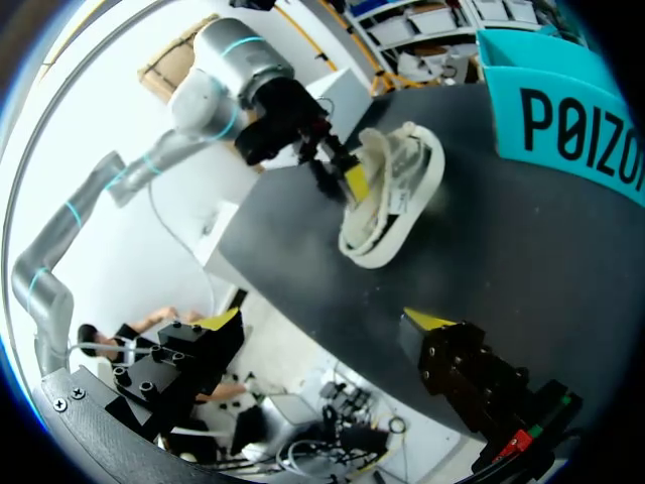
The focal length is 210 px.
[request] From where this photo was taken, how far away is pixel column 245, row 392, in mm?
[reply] about 1131mm
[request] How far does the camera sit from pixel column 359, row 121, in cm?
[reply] about 54.4cm
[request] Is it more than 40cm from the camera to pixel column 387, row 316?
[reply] no
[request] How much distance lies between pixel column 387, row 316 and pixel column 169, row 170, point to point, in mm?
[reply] about 1578mm
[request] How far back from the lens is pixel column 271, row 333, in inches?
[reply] about 56.0in
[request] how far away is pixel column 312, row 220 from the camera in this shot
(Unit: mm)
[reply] about 441mm
